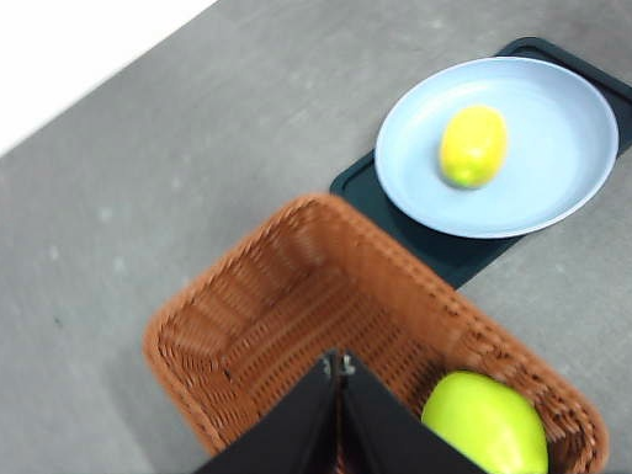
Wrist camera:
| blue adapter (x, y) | Not in this picture |
